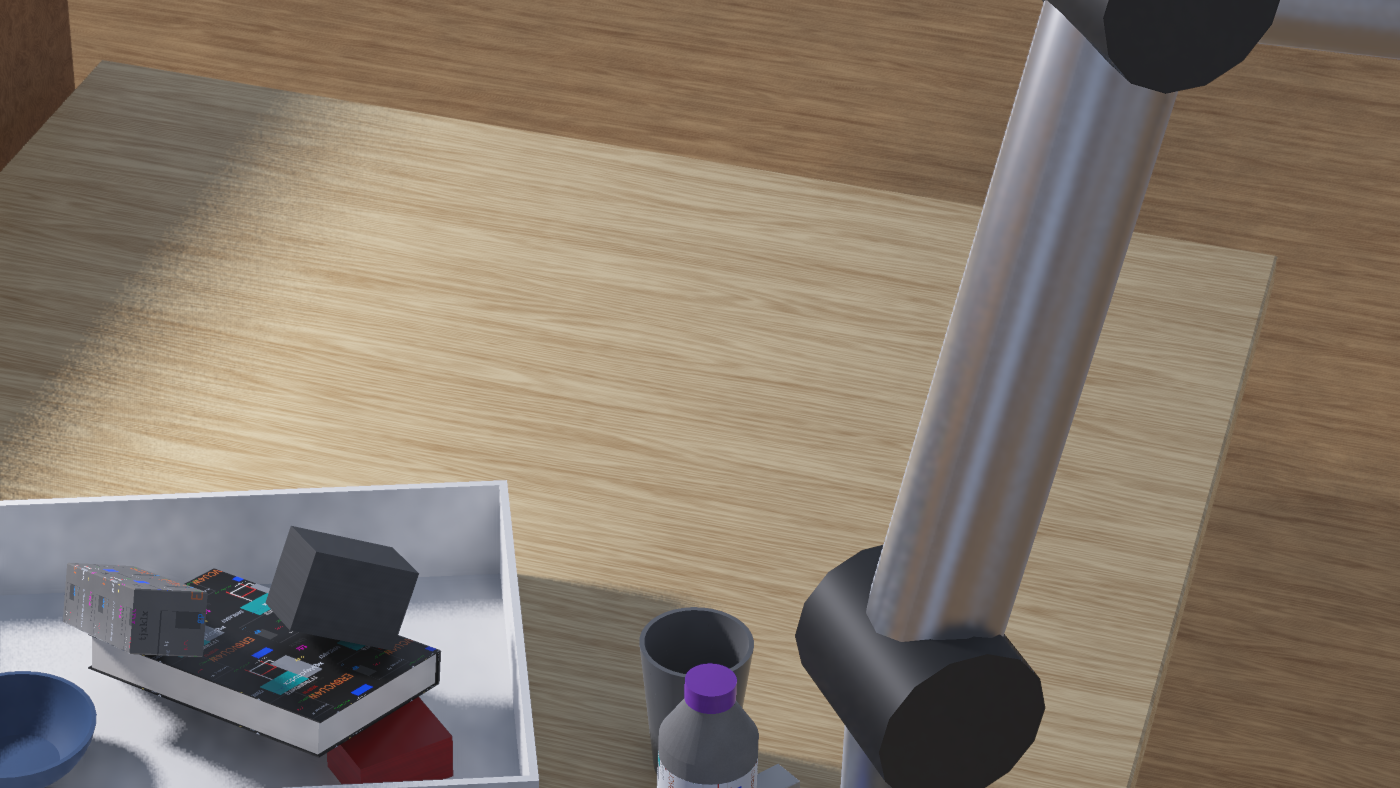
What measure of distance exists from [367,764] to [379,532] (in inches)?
8.88

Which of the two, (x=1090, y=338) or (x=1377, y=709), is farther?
(x=1377, y=709)

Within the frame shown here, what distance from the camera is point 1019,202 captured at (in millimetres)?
1737

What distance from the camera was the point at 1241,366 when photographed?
2507mm

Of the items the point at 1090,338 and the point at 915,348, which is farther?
the point at 915,348

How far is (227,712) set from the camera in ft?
6.767

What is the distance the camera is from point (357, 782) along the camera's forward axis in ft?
6.775

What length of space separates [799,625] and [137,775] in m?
0.444

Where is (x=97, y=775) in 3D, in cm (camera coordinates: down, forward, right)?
(23.2, 209.1, -36.7)

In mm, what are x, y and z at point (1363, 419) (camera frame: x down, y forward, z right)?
(26, 3558, 687)

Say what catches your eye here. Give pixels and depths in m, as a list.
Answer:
- book (277, 672): 2.076 m

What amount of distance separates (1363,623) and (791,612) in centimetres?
117.3

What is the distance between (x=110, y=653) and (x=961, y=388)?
0.608 meters

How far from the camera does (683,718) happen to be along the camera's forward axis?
6.501ft

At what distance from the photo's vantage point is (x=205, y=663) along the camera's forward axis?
208.0cm

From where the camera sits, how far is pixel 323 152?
2.727 meters

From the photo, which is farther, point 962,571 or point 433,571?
point 433,571

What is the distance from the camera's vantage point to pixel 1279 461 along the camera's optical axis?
3491mm
